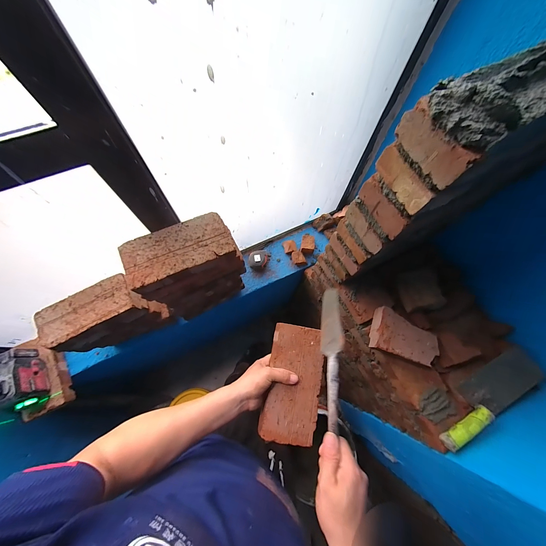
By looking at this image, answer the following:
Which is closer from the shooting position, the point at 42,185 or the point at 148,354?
the point at 42,185

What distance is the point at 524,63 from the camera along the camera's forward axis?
0.263 m

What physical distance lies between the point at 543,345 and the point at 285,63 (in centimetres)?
81.3

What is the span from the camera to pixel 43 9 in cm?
22.0

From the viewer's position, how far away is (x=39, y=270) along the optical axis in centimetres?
57.9

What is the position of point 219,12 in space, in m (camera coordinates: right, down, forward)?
(-0.064, -0.314, 0.279)

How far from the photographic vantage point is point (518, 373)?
56.1 cm

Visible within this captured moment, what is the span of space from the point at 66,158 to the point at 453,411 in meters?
0.910

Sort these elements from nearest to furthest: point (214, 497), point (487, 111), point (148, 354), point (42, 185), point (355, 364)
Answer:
point (487, 111)
point (214, 497)
point (42, 185)
point (355, 364)
point (148, 354)

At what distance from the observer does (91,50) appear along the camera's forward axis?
25.9cm

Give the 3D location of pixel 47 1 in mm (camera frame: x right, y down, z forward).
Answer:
(-215, -258, 220)

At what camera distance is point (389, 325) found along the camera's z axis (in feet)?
1.864

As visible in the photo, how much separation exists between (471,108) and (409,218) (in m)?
0.139

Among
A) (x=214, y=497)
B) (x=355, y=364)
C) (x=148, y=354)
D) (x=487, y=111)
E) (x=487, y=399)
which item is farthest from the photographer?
(x=148, y=354)

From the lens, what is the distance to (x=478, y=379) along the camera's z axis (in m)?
0.575

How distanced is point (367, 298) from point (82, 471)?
0.631m

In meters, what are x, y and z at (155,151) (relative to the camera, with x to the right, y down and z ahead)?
(-0.201, -0.207, 0.395)

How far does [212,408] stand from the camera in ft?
1.330

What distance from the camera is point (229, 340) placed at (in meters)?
1.332

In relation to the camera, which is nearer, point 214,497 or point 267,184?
point 214,497

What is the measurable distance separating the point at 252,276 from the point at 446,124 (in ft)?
2.237

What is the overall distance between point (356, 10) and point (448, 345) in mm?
693

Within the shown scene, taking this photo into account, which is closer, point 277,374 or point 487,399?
point 277,374
